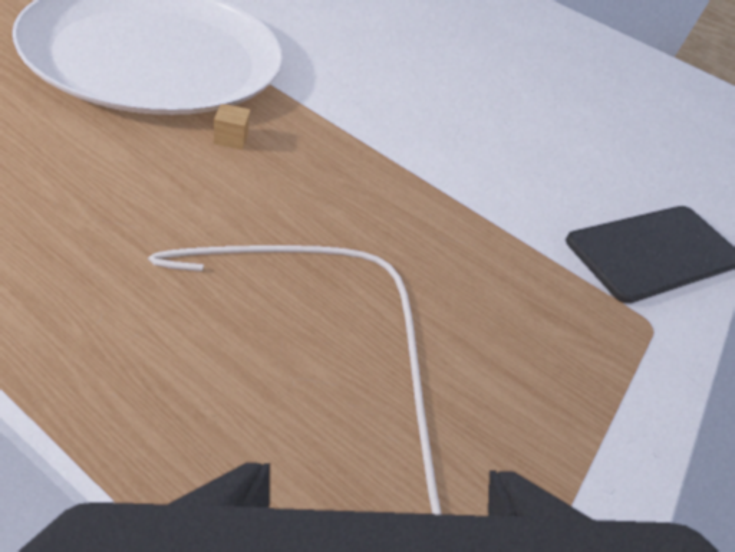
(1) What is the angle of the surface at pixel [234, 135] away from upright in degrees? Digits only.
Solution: 0
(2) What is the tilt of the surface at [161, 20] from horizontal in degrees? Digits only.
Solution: 0
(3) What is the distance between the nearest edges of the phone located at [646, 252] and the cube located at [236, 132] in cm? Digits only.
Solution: 26.0
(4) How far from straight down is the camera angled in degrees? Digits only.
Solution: 44
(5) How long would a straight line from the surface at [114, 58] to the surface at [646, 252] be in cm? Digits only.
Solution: 46.4
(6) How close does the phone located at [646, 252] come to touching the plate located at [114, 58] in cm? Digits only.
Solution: 27.3
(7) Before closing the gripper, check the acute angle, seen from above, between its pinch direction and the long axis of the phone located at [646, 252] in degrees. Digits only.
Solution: 29
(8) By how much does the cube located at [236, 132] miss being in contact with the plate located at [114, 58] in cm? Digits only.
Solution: 0.5
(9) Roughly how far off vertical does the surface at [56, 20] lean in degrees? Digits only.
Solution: 70
